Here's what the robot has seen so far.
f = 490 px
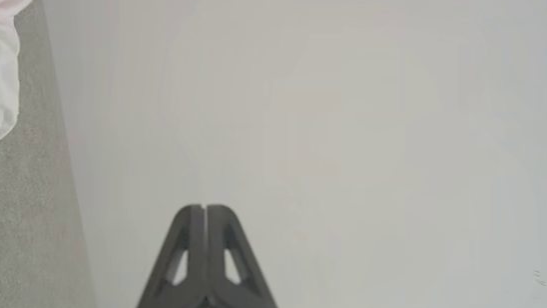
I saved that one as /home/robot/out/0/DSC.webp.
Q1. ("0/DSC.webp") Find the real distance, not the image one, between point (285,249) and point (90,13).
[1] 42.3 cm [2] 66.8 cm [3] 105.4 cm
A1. [1]

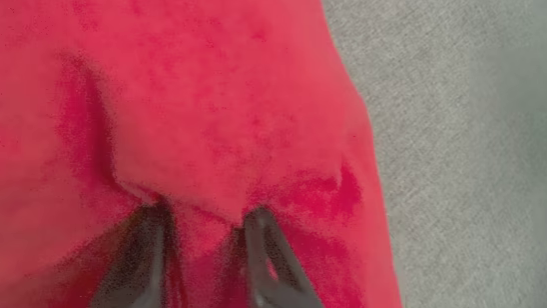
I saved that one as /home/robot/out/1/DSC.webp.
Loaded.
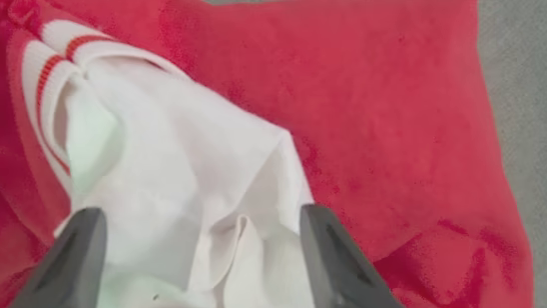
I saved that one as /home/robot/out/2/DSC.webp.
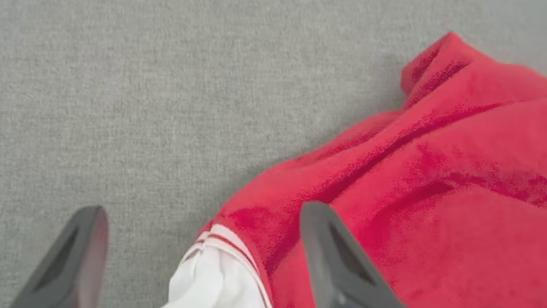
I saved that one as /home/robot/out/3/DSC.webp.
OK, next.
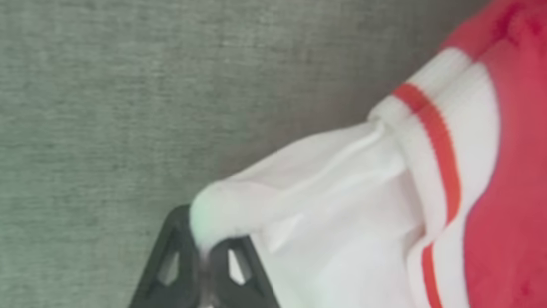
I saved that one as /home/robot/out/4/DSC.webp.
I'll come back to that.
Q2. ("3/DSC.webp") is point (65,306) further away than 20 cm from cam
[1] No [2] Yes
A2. [1]

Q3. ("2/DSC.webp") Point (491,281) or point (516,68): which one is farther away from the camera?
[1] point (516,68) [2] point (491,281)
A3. [1]

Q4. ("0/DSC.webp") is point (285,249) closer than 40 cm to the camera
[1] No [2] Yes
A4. [1]

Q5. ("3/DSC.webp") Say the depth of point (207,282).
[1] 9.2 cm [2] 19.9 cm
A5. [2]

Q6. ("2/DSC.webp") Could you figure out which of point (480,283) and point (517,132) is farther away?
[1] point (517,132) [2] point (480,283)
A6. [1]

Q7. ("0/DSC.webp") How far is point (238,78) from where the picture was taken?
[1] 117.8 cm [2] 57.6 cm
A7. [2]

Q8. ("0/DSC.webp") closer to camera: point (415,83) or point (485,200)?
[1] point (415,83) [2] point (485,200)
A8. [1]

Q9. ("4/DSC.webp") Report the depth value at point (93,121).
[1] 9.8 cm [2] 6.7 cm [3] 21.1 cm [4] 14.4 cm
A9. [1]

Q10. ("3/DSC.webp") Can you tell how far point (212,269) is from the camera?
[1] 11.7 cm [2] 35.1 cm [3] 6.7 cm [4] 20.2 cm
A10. [4]

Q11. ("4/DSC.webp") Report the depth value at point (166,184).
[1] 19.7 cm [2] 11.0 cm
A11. [2]

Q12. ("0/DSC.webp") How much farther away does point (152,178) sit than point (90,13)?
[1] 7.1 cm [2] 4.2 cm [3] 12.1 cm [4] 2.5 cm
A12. [3]

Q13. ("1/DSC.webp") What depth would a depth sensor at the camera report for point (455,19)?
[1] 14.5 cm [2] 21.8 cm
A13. [2]

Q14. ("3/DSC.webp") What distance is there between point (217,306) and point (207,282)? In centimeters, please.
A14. 1.0 cm

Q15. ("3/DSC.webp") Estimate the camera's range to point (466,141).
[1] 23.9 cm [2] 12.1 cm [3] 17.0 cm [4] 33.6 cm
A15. [1]

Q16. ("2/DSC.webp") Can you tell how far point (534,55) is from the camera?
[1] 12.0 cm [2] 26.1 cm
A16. [2]

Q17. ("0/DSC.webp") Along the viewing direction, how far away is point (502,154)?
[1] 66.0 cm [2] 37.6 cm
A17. [1]

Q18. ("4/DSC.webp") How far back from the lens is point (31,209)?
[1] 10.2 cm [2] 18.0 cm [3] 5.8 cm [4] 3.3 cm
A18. [1]

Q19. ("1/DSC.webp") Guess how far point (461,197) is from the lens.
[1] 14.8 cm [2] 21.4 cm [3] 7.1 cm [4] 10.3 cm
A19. [2]

